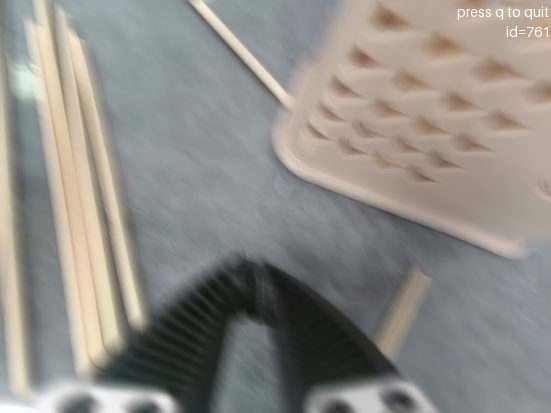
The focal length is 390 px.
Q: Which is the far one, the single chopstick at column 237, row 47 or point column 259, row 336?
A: The single chopstick at column 237, row 47.
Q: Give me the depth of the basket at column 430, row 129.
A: 0.129 m.
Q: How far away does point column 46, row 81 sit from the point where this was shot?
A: 0.187 m.
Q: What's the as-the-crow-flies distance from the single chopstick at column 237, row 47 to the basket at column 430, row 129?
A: 0.122 m.
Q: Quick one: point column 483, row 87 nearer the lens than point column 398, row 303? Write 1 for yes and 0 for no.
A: 1
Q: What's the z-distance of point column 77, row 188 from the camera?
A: 0.172 m.
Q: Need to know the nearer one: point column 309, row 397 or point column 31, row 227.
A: Point column 309, row 397.
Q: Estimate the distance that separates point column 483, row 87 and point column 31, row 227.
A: 0.177 m.
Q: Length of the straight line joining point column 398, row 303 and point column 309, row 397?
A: 0.120 m.
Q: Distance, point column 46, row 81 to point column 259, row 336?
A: 0.156 m.
